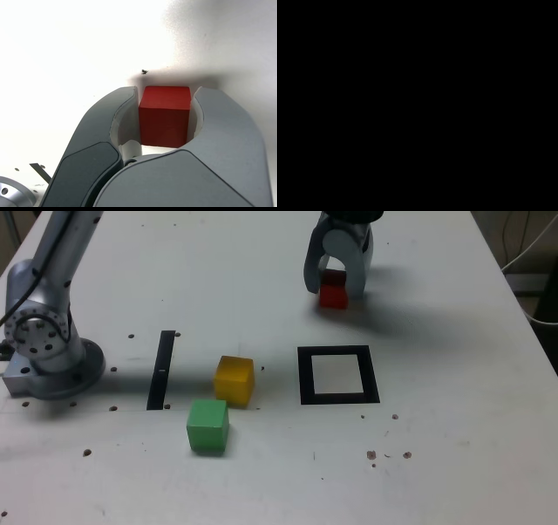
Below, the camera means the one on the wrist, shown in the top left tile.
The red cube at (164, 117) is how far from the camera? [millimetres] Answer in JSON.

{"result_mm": 120}

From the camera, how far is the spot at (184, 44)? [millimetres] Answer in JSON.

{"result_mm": 135}

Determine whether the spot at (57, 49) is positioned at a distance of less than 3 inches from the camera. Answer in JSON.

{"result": false}

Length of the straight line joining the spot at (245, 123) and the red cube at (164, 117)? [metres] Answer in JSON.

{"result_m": 0.055}

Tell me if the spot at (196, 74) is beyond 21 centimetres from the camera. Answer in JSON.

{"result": false}

